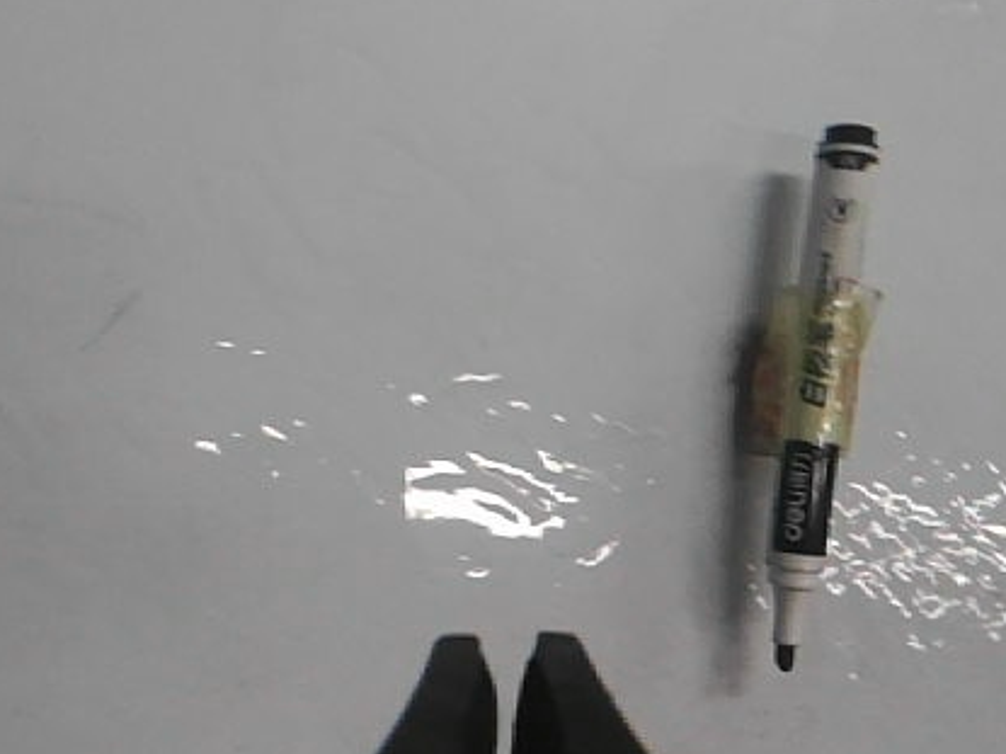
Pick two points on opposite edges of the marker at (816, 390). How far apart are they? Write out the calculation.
Physical size: about 12.8 cm
Opposite edges: (775, 641), (861, 127)
Size in the image = sqrt((861 - 775)^2 + (641 - 127)^2) = 521 px
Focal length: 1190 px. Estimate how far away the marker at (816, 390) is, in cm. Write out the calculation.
Distance from the camera = focal length * physical size / size in the image = 1190 * 12.8 / 521 = 29.2 cm
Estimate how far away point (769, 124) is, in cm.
30.8
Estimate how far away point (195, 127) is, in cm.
26.6
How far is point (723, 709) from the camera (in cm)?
30.1
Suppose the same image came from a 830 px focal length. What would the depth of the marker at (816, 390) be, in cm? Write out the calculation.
Distance from the camera = focal length * physical size / size in the image = 830 * 12.8 / 521 = 20.4 cm
